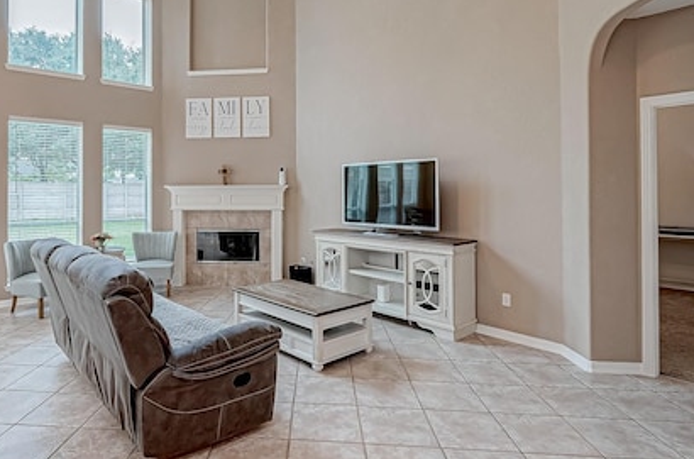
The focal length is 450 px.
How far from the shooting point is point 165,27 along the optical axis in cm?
616

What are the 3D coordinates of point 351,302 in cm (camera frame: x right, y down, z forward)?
(0, 59, 386)

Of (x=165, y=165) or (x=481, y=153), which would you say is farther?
(x=165, y=165)

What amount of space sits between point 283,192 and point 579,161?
3.71 metres

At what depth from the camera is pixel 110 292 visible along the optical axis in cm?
204

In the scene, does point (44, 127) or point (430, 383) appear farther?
point (44, 127)

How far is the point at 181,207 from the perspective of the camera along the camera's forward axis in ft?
20.4

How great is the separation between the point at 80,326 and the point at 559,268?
3788 mm

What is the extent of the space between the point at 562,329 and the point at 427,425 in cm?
189

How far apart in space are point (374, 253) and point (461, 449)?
2946mm

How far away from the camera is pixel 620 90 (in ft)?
12.6

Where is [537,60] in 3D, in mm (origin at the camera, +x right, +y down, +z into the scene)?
(1632, -1513, 4163)

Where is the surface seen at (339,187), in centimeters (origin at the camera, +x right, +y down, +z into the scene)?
(-14, -58, 594)

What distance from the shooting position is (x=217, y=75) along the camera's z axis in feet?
20.5

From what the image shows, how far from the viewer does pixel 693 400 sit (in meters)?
3.54

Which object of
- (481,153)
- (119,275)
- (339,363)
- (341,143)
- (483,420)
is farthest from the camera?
(341,143)

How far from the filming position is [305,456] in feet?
8.20

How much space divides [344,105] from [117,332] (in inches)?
173

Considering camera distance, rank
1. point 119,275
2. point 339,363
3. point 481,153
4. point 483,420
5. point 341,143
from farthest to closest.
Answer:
point 341,143 → point 481,153 → point 339,363 → point 483,420 → point 119,275

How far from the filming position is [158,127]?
6.24 meters

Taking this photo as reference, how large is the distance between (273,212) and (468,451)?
4.34m

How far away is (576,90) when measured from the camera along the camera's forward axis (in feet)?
12.7

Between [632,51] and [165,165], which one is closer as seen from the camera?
[632,51]
